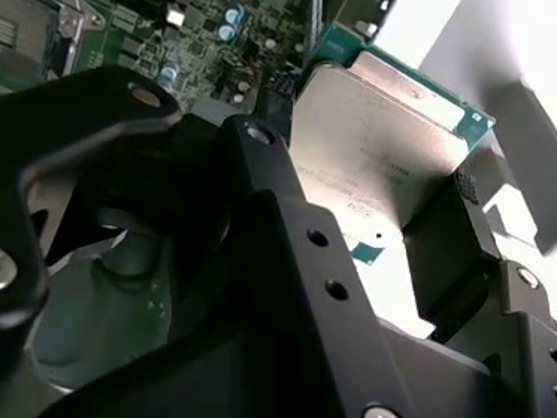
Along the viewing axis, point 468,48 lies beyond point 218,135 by 22.7 cm.
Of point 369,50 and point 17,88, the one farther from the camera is point 17,88.
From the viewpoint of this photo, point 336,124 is 14.4 cm away.
